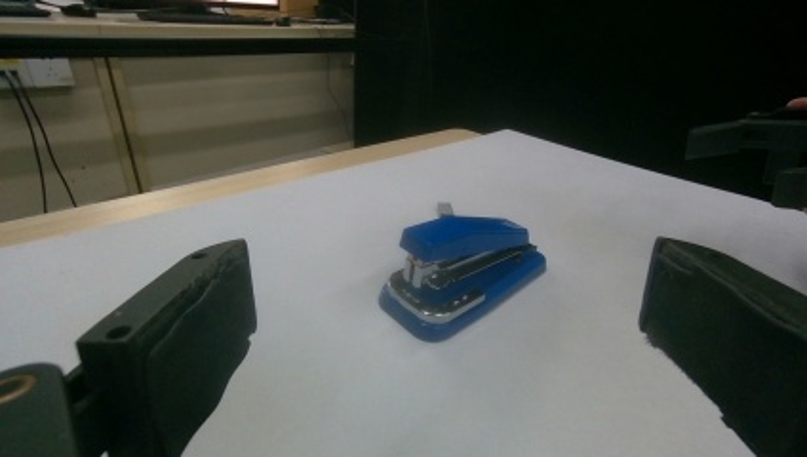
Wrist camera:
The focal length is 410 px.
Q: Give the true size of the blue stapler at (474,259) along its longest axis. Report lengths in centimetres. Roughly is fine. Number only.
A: 11
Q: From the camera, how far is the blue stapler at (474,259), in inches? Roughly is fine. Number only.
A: 11
